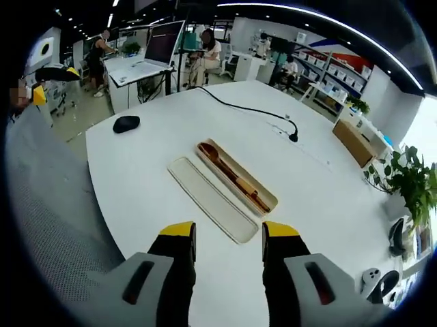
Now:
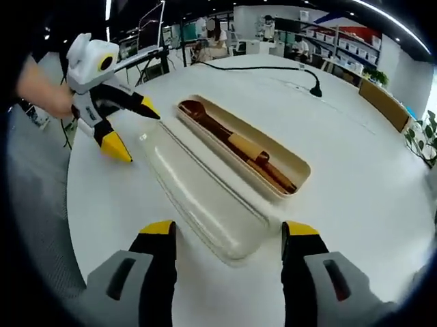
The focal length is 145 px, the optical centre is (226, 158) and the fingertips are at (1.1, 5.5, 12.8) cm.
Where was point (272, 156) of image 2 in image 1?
[259, 192]
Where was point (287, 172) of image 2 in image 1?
[266, 201]
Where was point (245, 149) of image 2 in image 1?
[245, 188]
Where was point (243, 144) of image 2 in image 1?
[244, 184]
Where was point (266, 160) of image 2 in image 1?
[256, 195]
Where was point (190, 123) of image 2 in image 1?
[208, 163]
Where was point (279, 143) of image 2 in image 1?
[264, 186]
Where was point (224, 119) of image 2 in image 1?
[232, 165]
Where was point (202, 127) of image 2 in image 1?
[218, 168]
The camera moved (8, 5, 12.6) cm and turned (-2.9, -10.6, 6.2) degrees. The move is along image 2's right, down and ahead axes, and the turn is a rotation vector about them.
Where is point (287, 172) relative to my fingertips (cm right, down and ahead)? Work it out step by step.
Match in image 1: (266, 201)
Lens distortion: too large to triangulate
Depth by eye ≈ 14.3 cm
Right of the camera ≈ 6.4 cm
Down from the camera ≈ 1.4 cm
Offset = (right, down, depth) − fingertips = (6.4, 1.4, 14.3) − (1.1, 5.5, 12.8) = (5.3, -4.1, 1.5) cm
Is that point where the fingertips would close? no
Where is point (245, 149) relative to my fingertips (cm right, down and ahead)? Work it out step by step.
Match in image 1: (245, 188)
Lens distortion: small
Corrected for the turn = (245, 188) rotated by (2.9, 10.6, -6.2) degrees = (276, 178)
Parallax in x = 276 − 245 = 31 px
Pixels from centre = 276 − 226 = 50 px
Depth = (focal length × move right − pixels from centre × move ahead) ÷ parallax = (145 × 8 − 50 × 12.6) ÷ 31 = (1160 − 630) ÷ 31 = 530 ÷ 31 = 17.1 cm
Right of the camera = (x − centre x) × depth ÷ focal length = (245 − 226) × 17.1 ÷ 145 = 2.2 cm
Down from the camera = (y − centre y) × depth ÷ focal length = (149 − 158) × 17.1 ÷ 145 = -1.1 cm
Offset = (right, down, depth) − fingertips = (2.2, -1.1, 17.1) − (1.1, 5.5, 12.8) = (1.1, -6.6, 4.3) cm
Is that point where the fingertips would close? no
